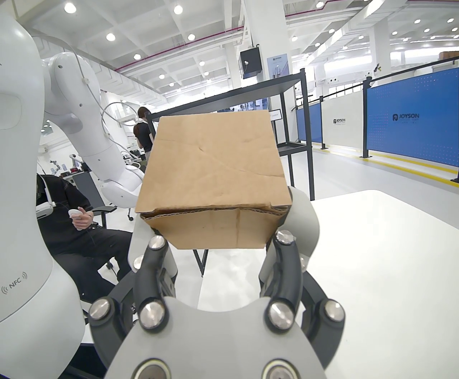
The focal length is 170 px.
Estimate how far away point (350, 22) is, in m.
4.120
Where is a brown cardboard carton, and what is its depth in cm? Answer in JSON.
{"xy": [214, 187], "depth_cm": 9.3}
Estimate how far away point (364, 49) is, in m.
4.474
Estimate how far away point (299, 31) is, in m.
4.625
